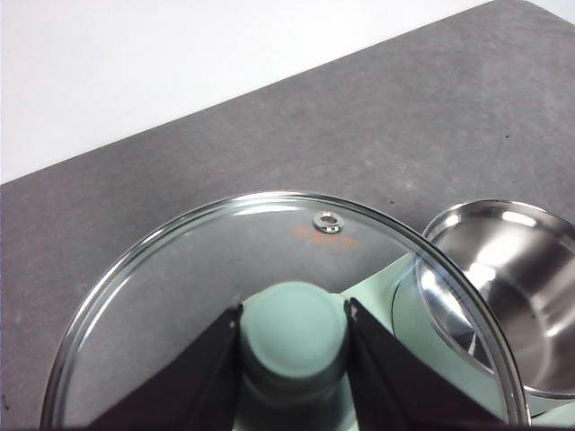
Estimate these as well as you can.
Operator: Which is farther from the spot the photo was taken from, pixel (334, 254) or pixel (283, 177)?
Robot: Pixel (283, 177).
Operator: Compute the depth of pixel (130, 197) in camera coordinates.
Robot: 52.0 centimetres.
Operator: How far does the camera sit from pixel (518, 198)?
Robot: 53.2 centimetres.
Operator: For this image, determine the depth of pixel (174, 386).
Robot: 7.8 centimetres.
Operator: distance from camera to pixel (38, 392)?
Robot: 37.9 centimetres.
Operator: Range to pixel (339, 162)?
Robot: 56.3 centimetres.
